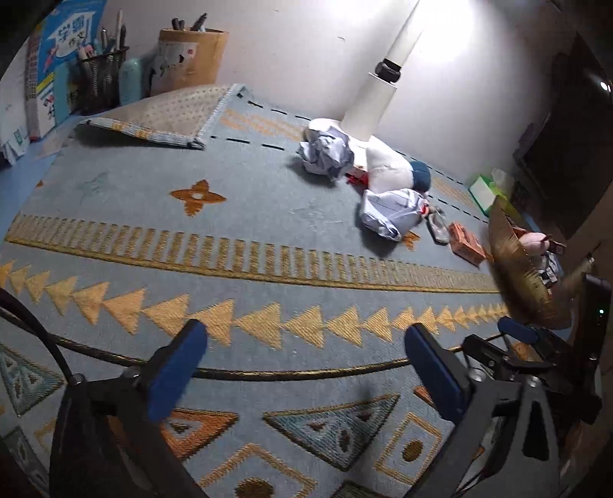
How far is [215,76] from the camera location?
232mm

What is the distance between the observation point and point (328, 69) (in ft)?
0.916

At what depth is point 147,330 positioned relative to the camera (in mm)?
100

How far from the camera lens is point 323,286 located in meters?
0.157

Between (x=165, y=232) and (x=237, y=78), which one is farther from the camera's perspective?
(x=237, y=78)

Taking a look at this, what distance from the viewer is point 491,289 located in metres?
0.243

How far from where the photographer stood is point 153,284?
0.380 feet

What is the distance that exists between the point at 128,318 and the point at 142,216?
7.6cm

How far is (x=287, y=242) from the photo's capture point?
6.66 inches

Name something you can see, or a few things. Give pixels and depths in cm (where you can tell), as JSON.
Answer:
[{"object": "green tissue pack", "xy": [485, 192], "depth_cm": 42.4}, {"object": "orange carton", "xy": [464, 242], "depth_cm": 23.9}, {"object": "woven basket", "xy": [517, 268]}, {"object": "blue cap", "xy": [420, 176], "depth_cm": 21.9}]

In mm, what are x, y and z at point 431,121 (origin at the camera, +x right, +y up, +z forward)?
(247, 260, 354)

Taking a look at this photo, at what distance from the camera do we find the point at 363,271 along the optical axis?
17.8 centimetres

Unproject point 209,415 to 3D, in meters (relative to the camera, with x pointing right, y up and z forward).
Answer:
(-0.045, -0.077, 0.088)

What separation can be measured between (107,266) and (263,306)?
103 millimetres

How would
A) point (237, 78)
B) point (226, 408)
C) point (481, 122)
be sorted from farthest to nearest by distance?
1. point (481, 122)
2. point (237, 78)
3. point (226, 408)

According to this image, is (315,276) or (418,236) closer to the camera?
(315,276)

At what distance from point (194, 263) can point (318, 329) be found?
0.279ft

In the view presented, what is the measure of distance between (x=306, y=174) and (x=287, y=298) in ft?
0.464
